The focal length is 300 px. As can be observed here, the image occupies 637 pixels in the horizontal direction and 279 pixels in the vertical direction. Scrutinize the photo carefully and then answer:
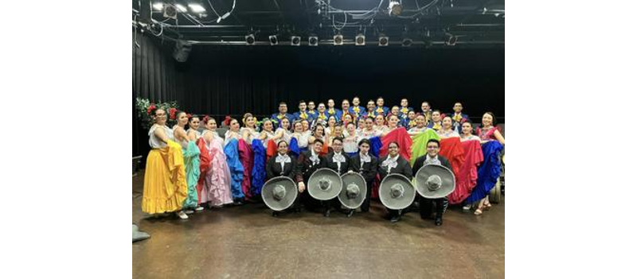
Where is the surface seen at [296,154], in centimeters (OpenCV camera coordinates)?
(-34, 23, 455)

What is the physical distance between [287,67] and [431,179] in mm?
8352

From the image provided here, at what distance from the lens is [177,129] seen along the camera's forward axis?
12.5ft

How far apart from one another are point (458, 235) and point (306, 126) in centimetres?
266

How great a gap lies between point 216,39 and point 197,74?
1467 millimetres

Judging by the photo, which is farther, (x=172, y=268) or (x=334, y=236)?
(x=334, y=236)

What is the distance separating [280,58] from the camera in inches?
424

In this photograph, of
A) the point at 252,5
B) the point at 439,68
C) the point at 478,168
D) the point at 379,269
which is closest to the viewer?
the point at 379,269

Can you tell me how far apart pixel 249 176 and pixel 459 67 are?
890 cm

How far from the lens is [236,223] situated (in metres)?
3.67

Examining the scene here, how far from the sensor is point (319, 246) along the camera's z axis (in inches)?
114

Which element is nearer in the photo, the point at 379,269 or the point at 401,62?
the point at 379,269

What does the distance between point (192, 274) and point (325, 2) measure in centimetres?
677

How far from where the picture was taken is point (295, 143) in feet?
15.1

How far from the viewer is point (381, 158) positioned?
4.09 m

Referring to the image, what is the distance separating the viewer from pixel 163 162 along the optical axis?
142 inches

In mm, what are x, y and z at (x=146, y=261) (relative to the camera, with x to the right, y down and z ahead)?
(-1508, 1073, 2600)

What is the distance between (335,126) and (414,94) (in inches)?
276

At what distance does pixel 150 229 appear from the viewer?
3.45 metres

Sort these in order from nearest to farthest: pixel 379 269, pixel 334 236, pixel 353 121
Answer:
pixel 379 269, pixel 334 236, pixel 353 121

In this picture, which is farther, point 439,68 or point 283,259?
point 439,68

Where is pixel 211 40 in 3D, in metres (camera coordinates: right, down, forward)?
(-3.75, -3.49, 10.41)

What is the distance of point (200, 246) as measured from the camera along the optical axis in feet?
9.68
